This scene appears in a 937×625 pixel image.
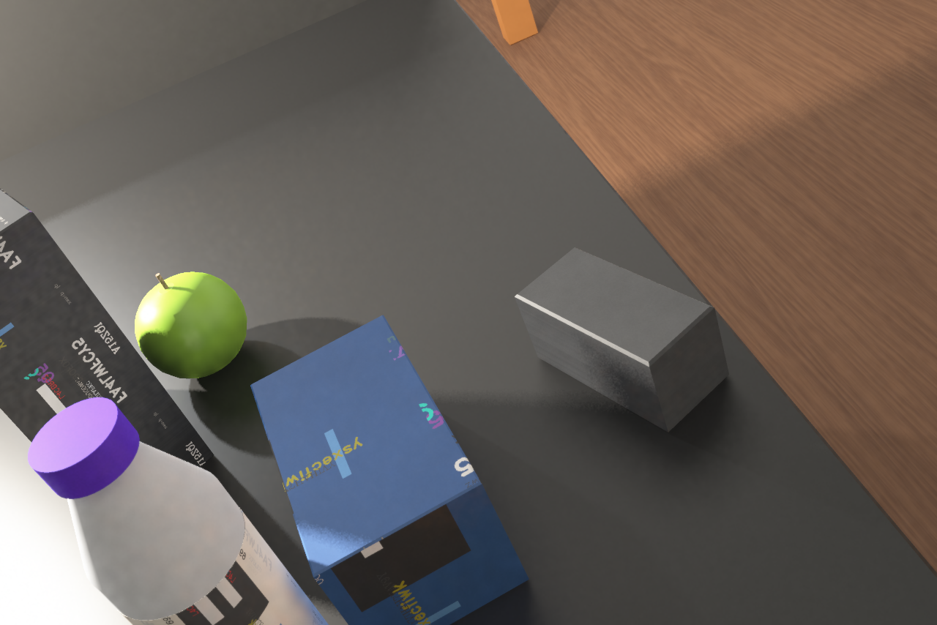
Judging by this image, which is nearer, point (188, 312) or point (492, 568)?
point (492, 568)

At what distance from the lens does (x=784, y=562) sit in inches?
14.30

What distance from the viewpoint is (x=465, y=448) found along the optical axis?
18.13 inches

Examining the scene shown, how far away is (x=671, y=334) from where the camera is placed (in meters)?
0.409

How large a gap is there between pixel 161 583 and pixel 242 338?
0.269m

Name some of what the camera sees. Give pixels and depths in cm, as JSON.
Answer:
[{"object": "block", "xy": [625, 336], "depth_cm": 41.8}]

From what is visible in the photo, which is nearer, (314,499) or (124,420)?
(124,420)

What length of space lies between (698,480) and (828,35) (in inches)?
71.10

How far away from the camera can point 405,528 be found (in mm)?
352

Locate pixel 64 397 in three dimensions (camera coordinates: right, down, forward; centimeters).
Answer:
(-19.0, 4.0, 45.1)

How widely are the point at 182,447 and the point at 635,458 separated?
236mm

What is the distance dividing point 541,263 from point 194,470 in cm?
27.5

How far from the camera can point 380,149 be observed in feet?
2.356

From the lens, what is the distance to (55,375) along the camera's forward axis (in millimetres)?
445

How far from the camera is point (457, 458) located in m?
0.367

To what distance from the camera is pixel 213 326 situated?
540 millimetres

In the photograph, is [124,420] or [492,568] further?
[492,568]

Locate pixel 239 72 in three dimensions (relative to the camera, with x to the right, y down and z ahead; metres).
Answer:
(-0.223, -0.233, 0.933)
